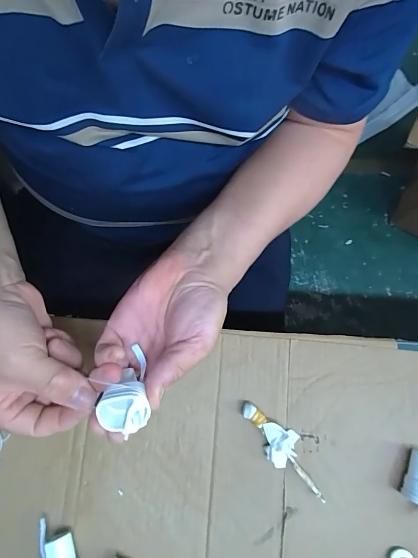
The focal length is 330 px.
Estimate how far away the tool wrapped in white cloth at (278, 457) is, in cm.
31.7
